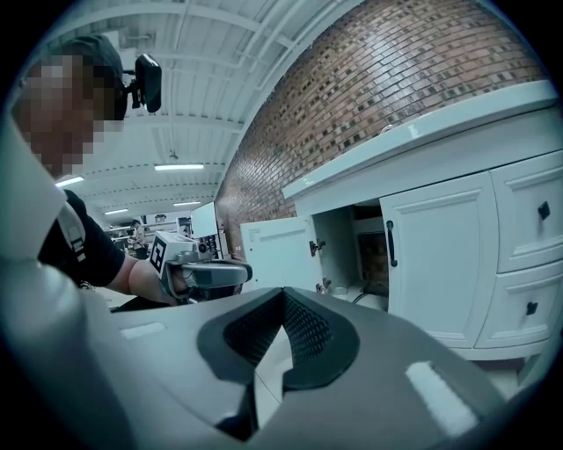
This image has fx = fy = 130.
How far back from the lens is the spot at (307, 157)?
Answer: 1.050 m, roughly.
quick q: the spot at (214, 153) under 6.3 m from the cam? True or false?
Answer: True
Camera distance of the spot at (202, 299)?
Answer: 0.191 m, roughly.
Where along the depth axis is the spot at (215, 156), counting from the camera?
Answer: It's about 2.943 m away.
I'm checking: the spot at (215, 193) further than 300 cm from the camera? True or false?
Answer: True
